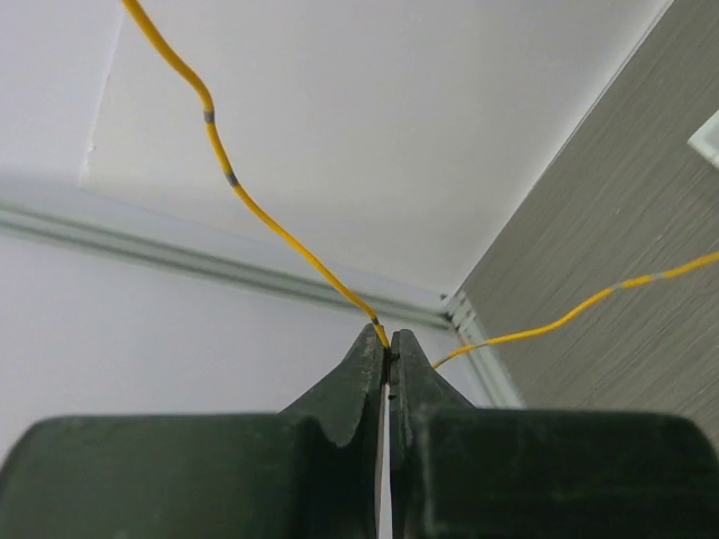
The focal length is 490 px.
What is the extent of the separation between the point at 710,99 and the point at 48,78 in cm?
74.8

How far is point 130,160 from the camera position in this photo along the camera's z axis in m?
0.627

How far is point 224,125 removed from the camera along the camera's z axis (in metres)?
0.622

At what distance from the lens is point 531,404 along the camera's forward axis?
65.1 cm

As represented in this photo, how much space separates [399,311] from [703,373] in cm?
47.6

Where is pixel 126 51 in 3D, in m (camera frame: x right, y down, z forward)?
(-0.257, -0.242, 0.555)

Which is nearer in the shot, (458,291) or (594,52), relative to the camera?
(594,52)

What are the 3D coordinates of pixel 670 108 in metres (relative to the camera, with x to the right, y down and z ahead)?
(0.384, -0.200, 0.572)

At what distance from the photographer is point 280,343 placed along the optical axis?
68.1 centimetres

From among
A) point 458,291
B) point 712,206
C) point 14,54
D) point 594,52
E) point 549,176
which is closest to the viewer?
point 712,206

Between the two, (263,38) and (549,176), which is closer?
(263,38)

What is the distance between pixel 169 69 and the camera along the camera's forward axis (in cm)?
57.2

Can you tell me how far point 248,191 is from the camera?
2.244 feet

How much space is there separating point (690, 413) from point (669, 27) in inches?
19.08

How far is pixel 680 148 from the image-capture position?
0.547 meters

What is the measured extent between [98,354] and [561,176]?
0.646 meters

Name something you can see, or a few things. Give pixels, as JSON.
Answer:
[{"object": "orange-yellow cable", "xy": [254, 208]}]

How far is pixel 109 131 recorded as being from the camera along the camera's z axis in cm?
60.2
